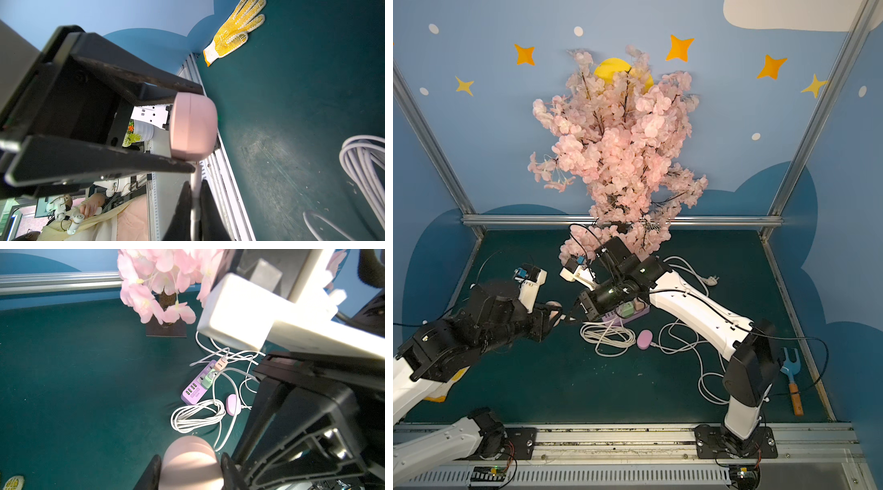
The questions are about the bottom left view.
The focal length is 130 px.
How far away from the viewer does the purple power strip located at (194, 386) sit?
38.4 cm.

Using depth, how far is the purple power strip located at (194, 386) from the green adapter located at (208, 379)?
4.5 cm.

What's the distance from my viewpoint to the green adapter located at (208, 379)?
36.3 cm.

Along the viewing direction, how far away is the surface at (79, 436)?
31.3 cm.

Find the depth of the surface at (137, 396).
37.2 cm.

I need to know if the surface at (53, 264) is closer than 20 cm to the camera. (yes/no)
No.

